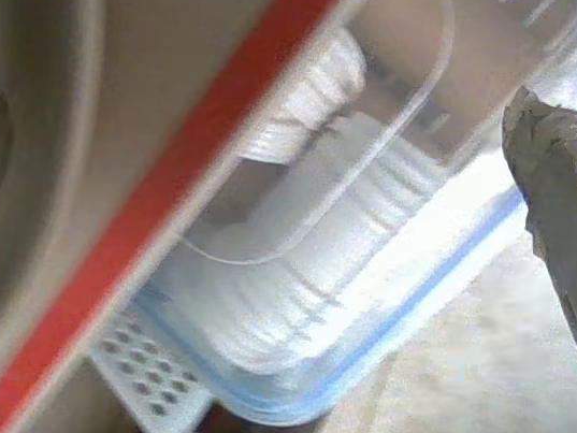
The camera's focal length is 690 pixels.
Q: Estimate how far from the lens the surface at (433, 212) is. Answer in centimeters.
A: 32.7
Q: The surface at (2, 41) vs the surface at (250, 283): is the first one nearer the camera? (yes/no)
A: Yes.
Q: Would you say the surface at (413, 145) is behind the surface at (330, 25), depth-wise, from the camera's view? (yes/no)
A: Yes.
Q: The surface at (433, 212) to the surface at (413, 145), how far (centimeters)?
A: 3.3
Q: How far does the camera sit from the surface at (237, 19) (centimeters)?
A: 12.1
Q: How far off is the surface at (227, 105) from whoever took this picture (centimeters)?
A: 12.6
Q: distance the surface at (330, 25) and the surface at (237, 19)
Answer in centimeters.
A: 1.7
